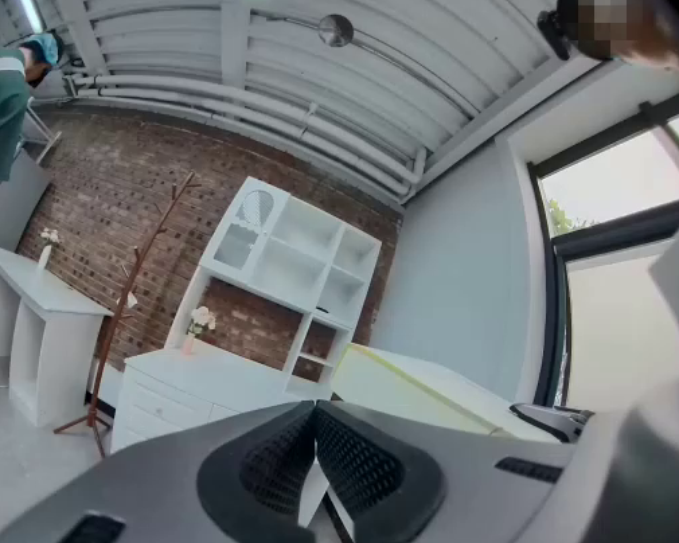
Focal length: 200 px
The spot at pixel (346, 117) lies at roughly 5.6ft from the camera.
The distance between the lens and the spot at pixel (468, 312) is 3.2ft.
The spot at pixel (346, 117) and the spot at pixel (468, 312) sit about 6.1ft from each other.
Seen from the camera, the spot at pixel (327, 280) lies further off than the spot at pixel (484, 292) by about 1.9ft.
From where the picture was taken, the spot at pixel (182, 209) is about 4.3ft away.
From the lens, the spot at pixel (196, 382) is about 2.2ft away.
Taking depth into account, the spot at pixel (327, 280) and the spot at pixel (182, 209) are 4.2ft apart.
